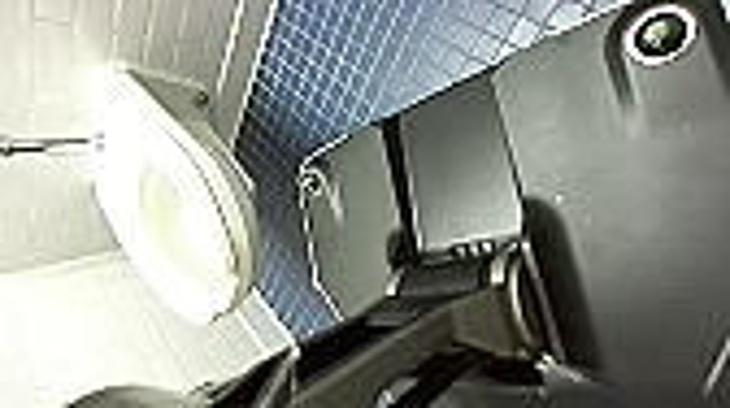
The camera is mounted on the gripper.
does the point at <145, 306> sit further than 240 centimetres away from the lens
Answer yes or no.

no

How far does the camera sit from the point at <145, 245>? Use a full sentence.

Relative to the camera, the point at <145, 245> sits at a depth of 93.0 centimetres.

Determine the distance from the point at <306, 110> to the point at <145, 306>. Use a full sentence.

Taking depth into account, the point at <306, 110> and the point at <145, 306> are 78.8 centimetres apart.

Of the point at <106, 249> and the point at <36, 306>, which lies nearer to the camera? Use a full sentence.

Between the point at <106, 249> and the point at <36, 306>, the one that comes first in depth is the point at <36, 306>.

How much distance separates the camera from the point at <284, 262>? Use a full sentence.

Looking through the camera, the point at <284, 262> is about 126.7 centimetres away.

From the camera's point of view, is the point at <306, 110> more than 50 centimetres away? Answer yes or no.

yes

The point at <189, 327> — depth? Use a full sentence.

Measured from the camera, the point at <189, 327> is 119.3 centimetres away.

